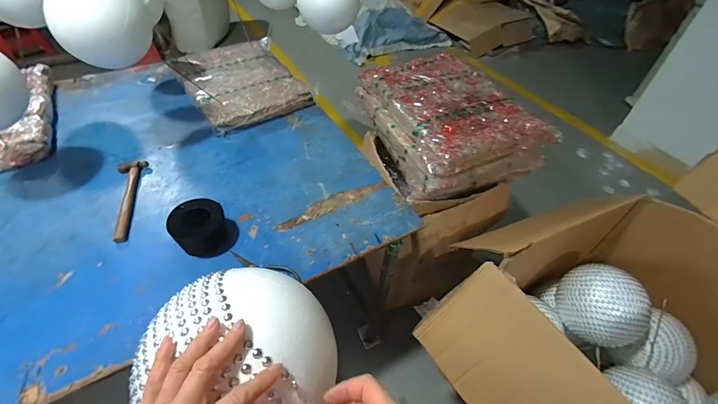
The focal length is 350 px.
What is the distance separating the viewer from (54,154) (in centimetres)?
102.4

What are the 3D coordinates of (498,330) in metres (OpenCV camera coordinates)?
(0.294, 0.271, 0.733)

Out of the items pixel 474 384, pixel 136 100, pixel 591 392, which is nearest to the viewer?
pixel 591 392

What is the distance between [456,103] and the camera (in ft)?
3.448

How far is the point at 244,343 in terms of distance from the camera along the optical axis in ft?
0.961

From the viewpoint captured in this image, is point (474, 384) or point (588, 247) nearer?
point (474, 384)

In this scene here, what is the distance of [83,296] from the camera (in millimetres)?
716

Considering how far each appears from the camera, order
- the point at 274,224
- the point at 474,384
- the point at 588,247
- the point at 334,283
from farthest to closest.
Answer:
the point at 334,283
the point at 588,247
the point at 274,224
the point at 474,384

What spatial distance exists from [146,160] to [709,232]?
179.0cm

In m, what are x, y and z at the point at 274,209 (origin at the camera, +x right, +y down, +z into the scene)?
(-0.219, 0.019, 0.898)

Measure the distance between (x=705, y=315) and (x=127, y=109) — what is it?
2.087 metres

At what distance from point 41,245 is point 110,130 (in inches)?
17.98

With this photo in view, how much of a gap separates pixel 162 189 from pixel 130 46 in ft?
1.174

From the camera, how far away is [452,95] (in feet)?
3.547

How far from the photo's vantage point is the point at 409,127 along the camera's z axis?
3.272ft

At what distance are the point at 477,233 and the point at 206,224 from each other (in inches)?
31.30

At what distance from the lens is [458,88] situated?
43.98 inches

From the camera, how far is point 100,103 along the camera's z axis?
124.0 centimetres

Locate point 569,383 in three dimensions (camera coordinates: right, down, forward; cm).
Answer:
(38.9, 33.5, 64.0)

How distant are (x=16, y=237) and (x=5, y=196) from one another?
18.2 cm

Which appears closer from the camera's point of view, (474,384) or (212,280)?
(212,280)

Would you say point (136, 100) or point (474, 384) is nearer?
point (474, 384)

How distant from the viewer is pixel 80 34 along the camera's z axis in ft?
2.538
